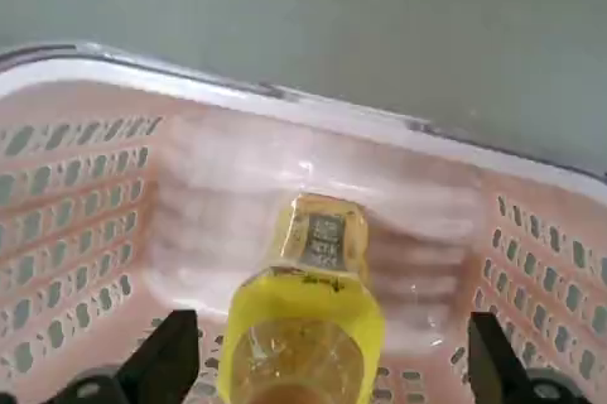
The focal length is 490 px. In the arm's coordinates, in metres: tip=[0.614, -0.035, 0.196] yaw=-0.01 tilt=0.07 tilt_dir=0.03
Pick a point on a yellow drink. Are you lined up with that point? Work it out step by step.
Yellow drink: pixel (298, 337)
Going straight down, the gripper lands at: (336, 281)
Offset right in the image ≈ -0.012 m
Offset up in the image ≈ -0.010 m
Image right, in the arm's axes = (cos(yaw), sin(yaw)) = (cos(-0.01), sin(-0.01)) = (1.000, -0.010)
Image up, in the arm's axes = (-sin(yaw), cos(yaw)) = (0.010, 1.000)
Move = offset right × image right + offset up × image up = -0.012 × (1.000, -0.010) + (-0.010) × (0.010, 1.000) = (-0.012, -0.010) m
Goal = tip + move = (0.614, -0.035) + (-0.012, -0.010) = (0.602, -0.045) m
Distance to move = √((-0.012)² + (-0.010)²) = 0.016 m
Lined up (within 0.02 m)? 0.016 < 0.02, so yes
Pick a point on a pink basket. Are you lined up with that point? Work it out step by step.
Pink basket: pixel (560, 269)
Going straight down, the gripper lands at: (336, 281)
Offset right in the image ≈ 0.116 m
Offset up in the image ≈ -0.018 m (as if seen from straight overhead; perspective puts the point's pixel above the landing spot)
Image right, in the arm's axes = (cos(yaw), sin(yaw)) = (cos(-0.01), sin(-0.01)) = (1.000, -0.010)
Image up, in the arm's axes = (-sin(yaw), cos(yaw)) = (0.010, 1.000)
Move = offset right × image right + offset up × image up = 0.116 × (1.000, -0.010) + (-0.018) × (0.010, 1.000) = (0.116, -0.019) m
Goal = tip + move = (0.614, -0.035) + (0.116, -0.019) = (0.730, -0.054) m
Distance to move = √(0.116² + (-0.019)²) = 0.118 m
Lined up (within 0.02 m)? 0.118 ≥ 0.02, so no
